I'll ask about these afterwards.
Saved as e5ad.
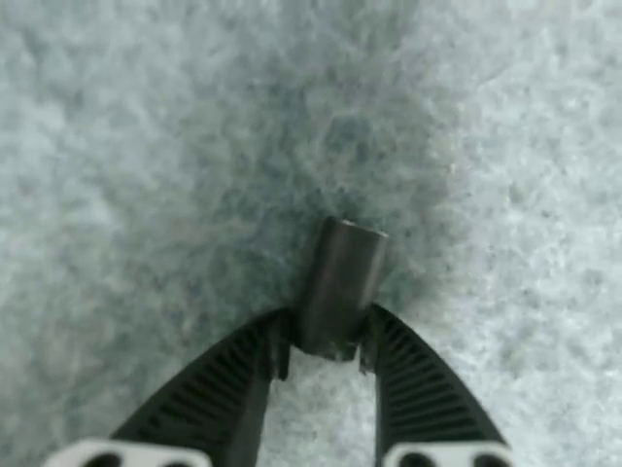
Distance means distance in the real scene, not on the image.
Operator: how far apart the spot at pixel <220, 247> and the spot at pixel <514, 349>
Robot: 8 centimeters
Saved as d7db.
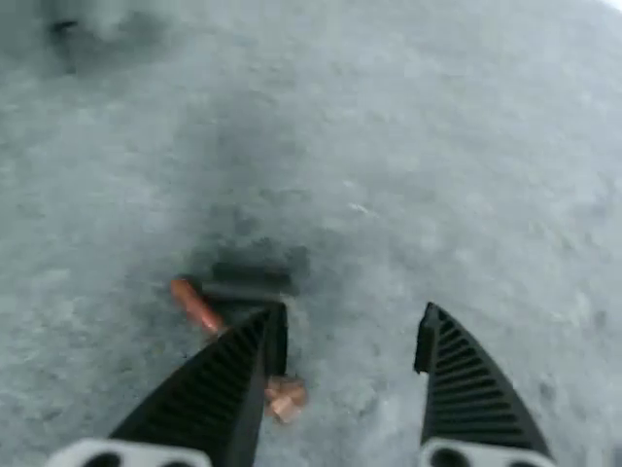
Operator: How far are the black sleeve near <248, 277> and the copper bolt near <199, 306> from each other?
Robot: 2 centimeters
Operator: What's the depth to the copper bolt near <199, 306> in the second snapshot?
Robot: 18 centimeters
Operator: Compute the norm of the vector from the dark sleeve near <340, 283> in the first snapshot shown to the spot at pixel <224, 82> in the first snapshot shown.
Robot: 5 centimeters
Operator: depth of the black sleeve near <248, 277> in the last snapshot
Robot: 18 centimeters
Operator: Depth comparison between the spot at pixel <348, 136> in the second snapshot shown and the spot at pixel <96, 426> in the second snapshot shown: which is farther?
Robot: The spot at pixel <348, 136> in the second snapshot shown
